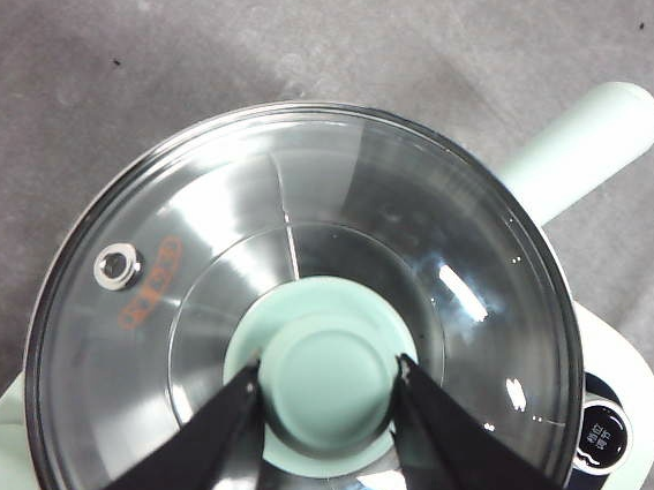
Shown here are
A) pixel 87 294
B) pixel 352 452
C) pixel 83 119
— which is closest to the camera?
pixel 352 452

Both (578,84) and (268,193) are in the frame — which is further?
(578,84)

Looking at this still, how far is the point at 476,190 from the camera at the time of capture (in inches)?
6.43

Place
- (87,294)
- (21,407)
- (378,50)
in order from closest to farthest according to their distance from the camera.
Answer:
(87,294) → (21,407) → (378,50)

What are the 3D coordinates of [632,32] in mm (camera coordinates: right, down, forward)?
(195, -135, 335)

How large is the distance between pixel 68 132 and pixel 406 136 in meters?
0.218

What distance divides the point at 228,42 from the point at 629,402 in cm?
28.6

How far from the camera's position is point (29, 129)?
29.6cm

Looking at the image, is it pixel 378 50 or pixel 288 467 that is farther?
pixel 378 50

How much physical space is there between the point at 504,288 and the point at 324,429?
8.4cm

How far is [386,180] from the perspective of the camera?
16.5 centimetres

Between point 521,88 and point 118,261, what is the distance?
0.270 m

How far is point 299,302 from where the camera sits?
0.121 metres

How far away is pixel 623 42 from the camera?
334 millimetres

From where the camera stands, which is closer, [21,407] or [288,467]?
[288,467]

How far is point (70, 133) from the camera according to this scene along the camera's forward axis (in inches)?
11.70

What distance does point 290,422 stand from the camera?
103 mm

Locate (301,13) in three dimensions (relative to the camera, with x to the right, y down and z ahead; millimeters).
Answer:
(-15, -140, 318)

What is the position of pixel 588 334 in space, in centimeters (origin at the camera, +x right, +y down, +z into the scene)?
(12.3, 4.2, 24.7)

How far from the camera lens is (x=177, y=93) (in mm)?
305

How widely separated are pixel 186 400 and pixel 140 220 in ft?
0.182

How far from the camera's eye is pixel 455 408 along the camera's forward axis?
0.306 ft

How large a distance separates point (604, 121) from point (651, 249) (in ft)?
0.521
